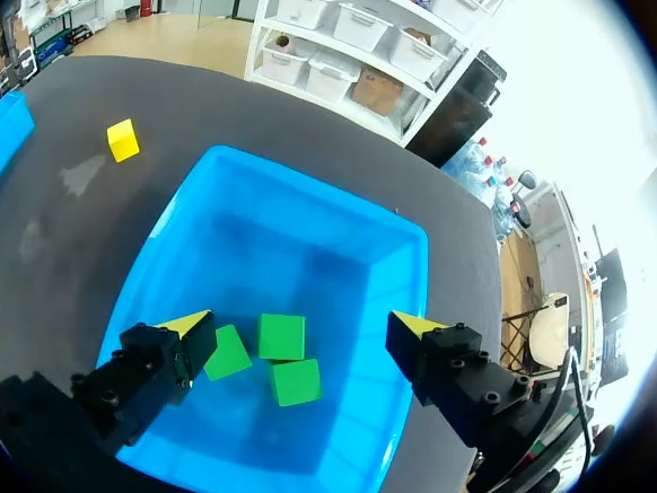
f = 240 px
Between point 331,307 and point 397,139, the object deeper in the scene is point 397,139.
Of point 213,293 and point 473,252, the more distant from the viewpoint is point 473,252.
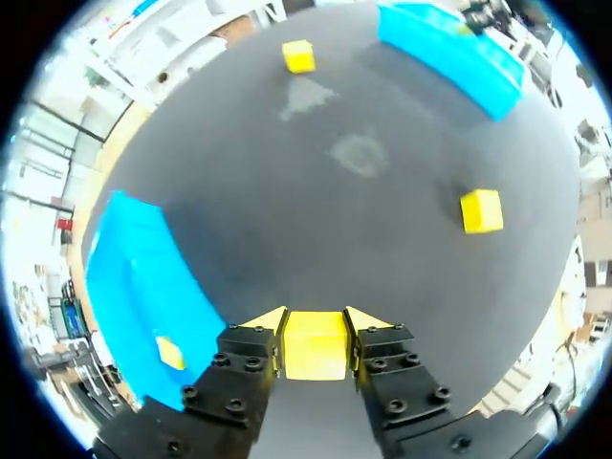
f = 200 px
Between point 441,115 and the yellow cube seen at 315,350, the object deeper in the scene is point 441,115.
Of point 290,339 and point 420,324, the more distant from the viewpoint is point 420,324.
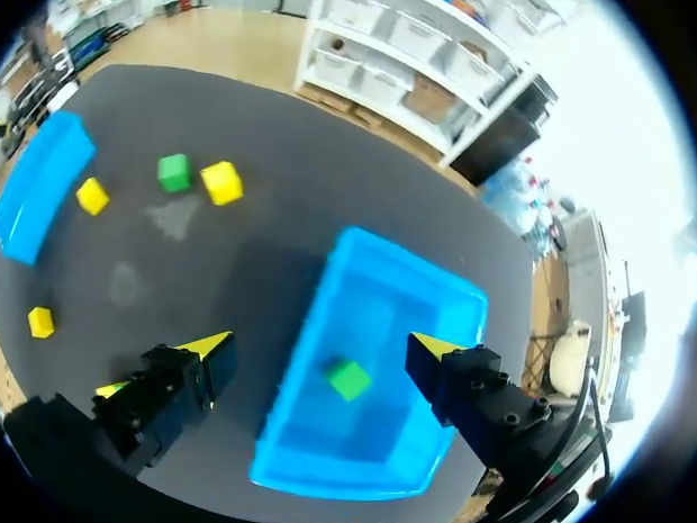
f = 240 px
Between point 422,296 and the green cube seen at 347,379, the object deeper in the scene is point 422,296.
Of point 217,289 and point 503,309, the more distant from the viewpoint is point 503,309.
